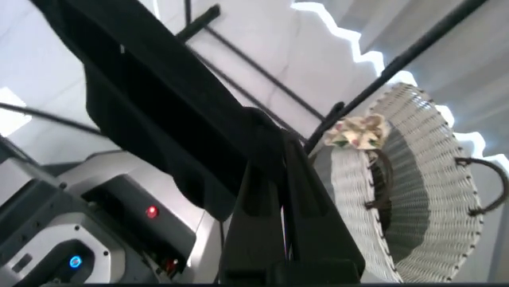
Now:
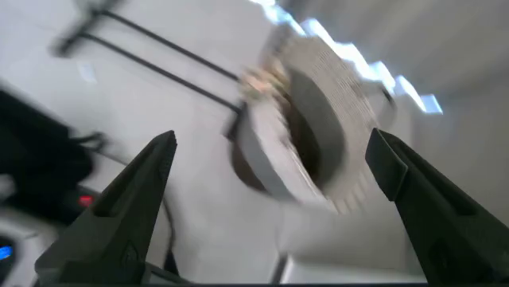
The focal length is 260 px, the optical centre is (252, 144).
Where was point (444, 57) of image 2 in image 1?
out of view
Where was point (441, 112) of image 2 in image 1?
out of view
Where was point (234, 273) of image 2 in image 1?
out of view
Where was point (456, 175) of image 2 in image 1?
out of view
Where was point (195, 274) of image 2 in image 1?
out of view
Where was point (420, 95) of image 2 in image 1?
out of view
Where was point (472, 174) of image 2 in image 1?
out of view
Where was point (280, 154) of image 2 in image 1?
[356, 212]
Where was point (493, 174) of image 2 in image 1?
out of view
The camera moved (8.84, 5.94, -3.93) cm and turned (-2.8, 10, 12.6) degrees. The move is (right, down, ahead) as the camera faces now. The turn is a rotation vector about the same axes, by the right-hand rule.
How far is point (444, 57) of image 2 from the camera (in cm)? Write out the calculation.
Same point in image 1: out of view, so can't triangulate
Estimated depth: about 124.0 cm
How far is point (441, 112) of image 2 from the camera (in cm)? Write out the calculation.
Same point in image 1: out of view, so can't triangulate
Estimated depth: about 141.3 cm
